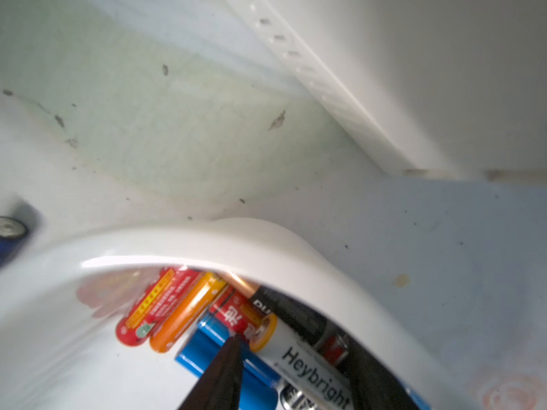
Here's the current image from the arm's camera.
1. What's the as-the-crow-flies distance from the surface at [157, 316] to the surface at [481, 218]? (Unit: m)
0.142 meters.
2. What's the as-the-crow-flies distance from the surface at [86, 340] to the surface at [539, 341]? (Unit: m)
0.219 meters.
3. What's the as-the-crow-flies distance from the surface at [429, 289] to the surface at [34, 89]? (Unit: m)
0.188 meters.
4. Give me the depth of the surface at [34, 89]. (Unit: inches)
4.0 inches.
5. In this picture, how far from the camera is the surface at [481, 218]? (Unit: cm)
9.5 centimeters.
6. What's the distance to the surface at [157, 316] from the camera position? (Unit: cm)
9.4 centimeters.
